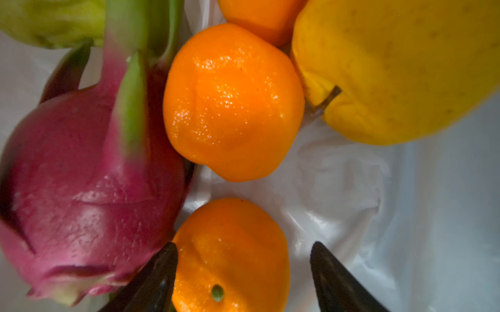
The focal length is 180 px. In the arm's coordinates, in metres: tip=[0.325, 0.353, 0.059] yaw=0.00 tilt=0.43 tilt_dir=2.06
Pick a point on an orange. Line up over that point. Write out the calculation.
Orange: pixel (233, 103)
Going straight down, the gripper lands at: (242, 251)
Error right in the picture ~ -0.002 m
Error up in the picture ~ 0.072 m
Picture right, in the arm's axes = (cos(yaw), sin(yaw)) = (cos(0.00), sin(0.00)) = (1.000, 0.000)
Picture up, in the arm's axes = (-sin(yaw), cos(yaw)) = (0.000, 1.000)
Move = error right * picture right + error up * picture up = -0.002 * (1.000, 0.000) + 0.072 * (0.000, 1.000) = (-0.002, 0.072) m
New position = tip + move = (0.325, 0.353) + (-0.002, 0.072) = (0.323, 0.425) m
Distance to move = sqrt((-0.002)**2 + 0.072**2) = 0.072 m
Lined up to begin with (within 0.02 m)? 0.072 >= 0.02, so no
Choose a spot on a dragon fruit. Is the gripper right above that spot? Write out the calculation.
Dragon fruit: pixel (94, 179)
Going straight down, the gripper lands at: (242, 251)
Error right in the picture ~ -0.055 m
Error up in the picture ~ 0.041 m
Picture right, in the arm's axes = (cos(yaw), sin(yaw)) = (cos(0.00), sin(0.00)) = (1.000, 0.000)
Picture up, in the arm's axes = (-sin(yaw), cos(yaw)) = (0.000, 1.000)
Move = error right * picture right + error up * picture up = -0.055 * (1.000, 0.000) + 0.041 * (0.000, 1.000) = (-0.055, 0.041) m
New position = tip + move = (0.325, 0.353) + (-0.055, 0.041) = (0.270, 0.394) m
Distance to move = sqrt((-0.055)**2 + 0.041**2) = 0.069 m
Lined up (within 0.02 m)? 0.069 >= 0.02, so no
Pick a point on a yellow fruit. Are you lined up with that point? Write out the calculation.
Yellow fruit: pixel (408, 56)
Going straight down, the gripper lands at: (242, 251)
Error right in the picture ~ 0.056 m
Error up in the picture ~ 0.080 m
Picture right, in the arm's axes = (cos(yaw), sin(yaw)) = (cos(0.00), sin(0.00)) = (1.000, 0.000)
Picture up, in the arm's axes = (-sin(yaw), cos(yaw)) = (0.000, 1.000)
Move = error right * picture right + error up * picture up = 0.056 * (1.000, 0.000) + 0.080 * (0.000, 1.000) = (0.056, 0.080) m
New position = tip + move = (0.325, 0.353) + (0.056, 0.080) = (0.381, 0.433) m
Distance to move = sqrt(0.056**2 + 0.080**2) = 0.098 m
Lined up (within 0.02 m)? 0.098 >= 0.02, so no
